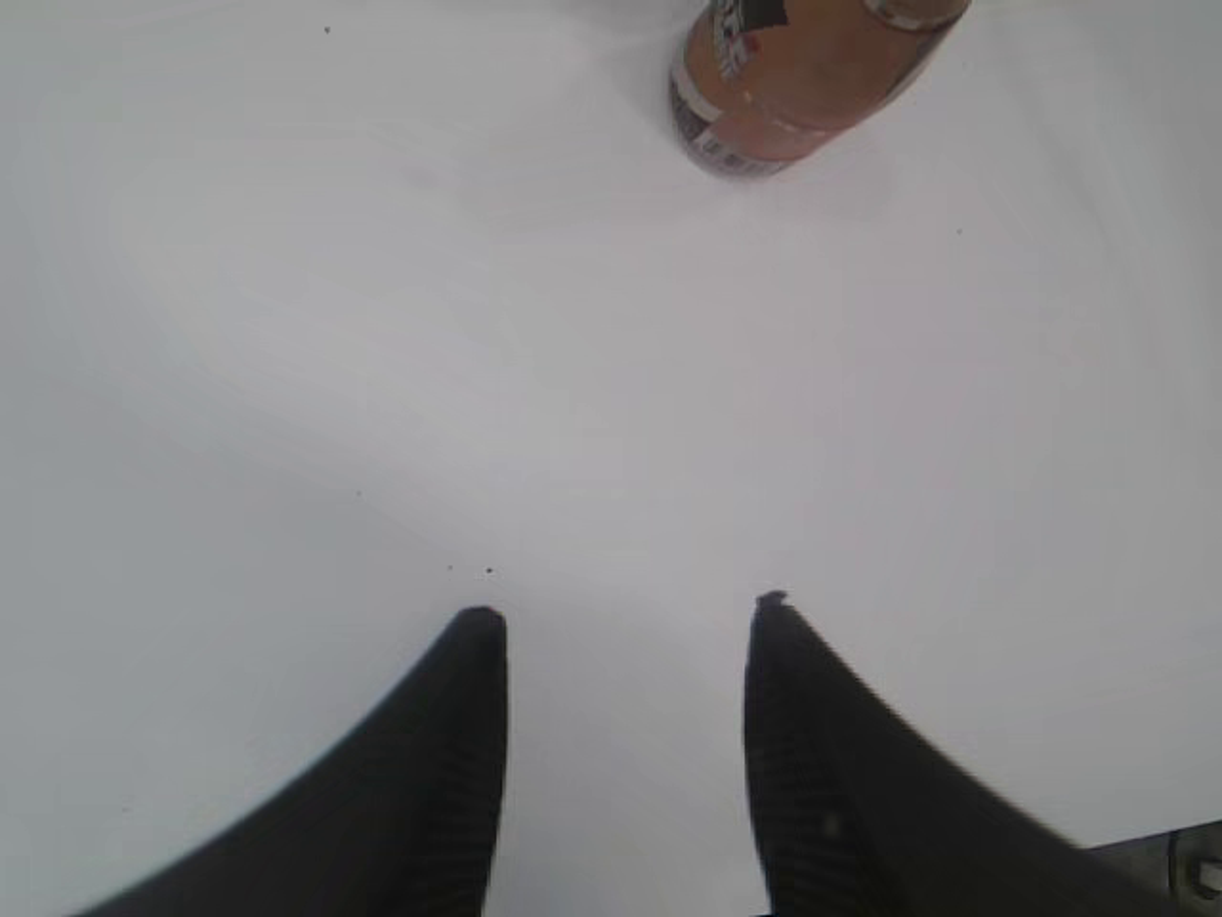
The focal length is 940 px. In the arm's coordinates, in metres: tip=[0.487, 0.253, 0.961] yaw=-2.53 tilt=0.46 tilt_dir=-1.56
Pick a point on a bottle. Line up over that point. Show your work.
Bottle: at (774, 77)
Going straight down, the gripper lands at: (463, 527)
Error right in the image ~ 0.075 m
Error up in the image ~ 0.126 m
Image right, in the arm's axes = (cos(yaw), sin(yaw)) = (cos(-2.53), sin(-2.53)) = (-0.819, -0.574)
Image up, in the arm's axes = (-sin(yaw), cos(yaw)) = (0.574, -0.819)
Move = error right * image right + error up * image up = 0.075 * (-0.819, -0.574) + 0.126 * (0.574, -0.819) = (0.011, -0.146) m
New position = tip + move = (0.487, 0.253) + (0.011, -0.146) = (0.498, 0.107) m
Length of the move = sqrt(0.011**2 + (-0.146)**2) = 0.146 m
Lined up to begin with (within 0.02 m)? 0.146 >= 0.02, so no
